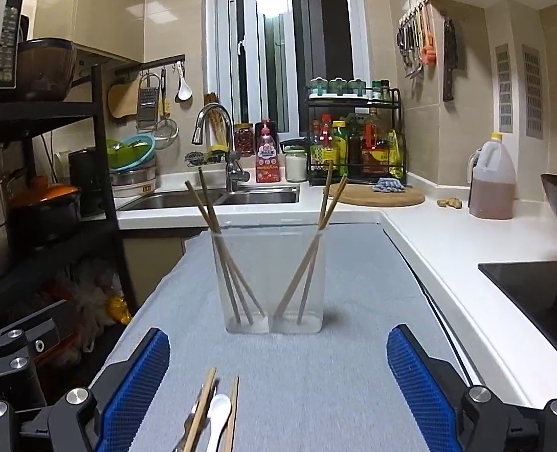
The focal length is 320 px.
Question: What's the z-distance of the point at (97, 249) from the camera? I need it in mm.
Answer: 930 mm

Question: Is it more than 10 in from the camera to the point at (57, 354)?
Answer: Yes

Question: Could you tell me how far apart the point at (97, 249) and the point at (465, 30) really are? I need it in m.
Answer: 1.42 m

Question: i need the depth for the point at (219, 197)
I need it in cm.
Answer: 125 cm

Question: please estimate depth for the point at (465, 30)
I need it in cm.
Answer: 74 cm

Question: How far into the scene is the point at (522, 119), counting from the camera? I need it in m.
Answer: 0.69 m

